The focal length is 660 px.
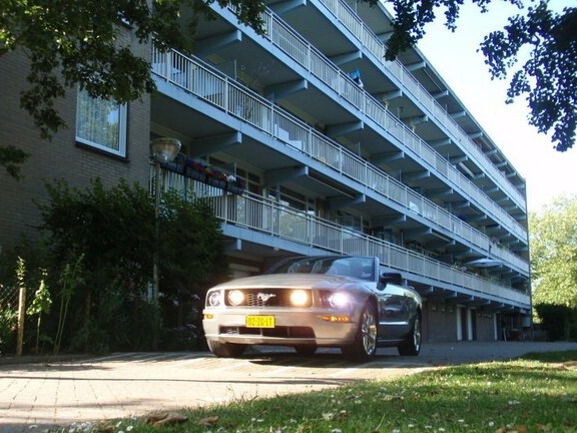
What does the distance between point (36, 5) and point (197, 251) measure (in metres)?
5.59

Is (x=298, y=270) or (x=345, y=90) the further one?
(x=345, y=90)

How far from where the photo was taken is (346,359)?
30.1 feet

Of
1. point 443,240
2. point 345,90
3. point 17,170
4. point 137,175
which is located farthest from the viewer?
point 443,240

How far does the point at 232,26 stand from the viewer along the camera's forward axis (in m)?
18.4

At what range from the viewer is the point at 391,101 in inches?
1271

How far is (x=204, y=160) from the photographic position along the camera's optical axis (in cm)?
1940

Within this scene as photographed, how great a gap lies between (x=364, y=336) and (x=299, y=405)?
387 cm

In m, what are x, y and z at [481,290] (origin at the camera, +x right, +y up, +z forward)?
(11.71, -4.47, 40.02)

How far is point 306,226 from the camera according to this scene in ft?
68.1

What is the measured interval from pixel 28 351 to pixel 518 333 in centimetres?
4732

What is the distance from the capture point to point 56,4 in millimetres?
8217

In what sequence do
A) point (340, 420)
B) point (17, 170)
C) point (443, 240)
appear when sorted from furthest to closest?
point (443, 240), point (17, 170), point (340, 420)

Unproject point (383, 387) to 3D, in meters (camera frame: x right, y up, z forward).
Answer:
(0.87, -1.57, 6.03)

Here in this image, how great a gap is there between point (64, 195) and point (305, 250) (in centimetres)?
991

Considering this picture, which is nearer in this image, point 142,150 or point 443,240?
point 142,150

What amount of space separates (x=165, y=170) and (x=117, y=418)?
439 inches

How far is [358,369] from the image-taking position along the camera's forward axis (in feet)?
27.2

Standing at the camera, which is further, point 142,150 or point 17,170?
point 142,150

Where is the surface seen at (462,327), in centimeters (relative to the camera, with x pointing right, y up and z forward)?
(1118, -712, 4235)

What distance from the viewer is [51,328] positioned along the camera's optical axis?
375 inches

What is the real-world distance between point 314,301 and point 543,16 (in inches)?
267

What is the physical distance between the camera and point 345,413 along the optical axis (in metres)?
4.43
